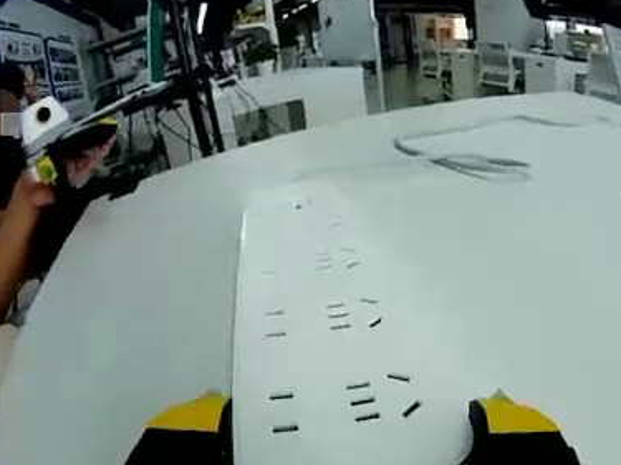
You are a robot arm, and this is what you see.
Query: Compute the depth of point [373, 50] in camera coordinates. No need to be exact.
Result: Approx. 206 centimeters.
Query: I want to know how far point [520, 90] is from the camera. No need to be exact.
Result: Approx. 299 centimeters.
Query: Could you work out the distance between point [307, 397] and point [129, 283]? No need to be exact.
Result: Approx. 21 centimeters.
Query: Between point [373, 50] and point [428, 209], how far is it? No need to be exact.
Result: Approx. 217 centimeters.
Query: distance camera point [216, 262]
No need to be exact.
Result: Approx. 26 centimeters.
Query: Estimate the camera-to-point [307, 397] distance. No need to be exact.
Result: Approx. 10 centimeters.
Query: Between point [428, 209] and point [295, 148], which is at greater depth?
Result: Point [295, 148].
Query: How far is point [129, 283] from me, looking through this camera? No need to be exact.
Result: Approx. 25 centimeters.
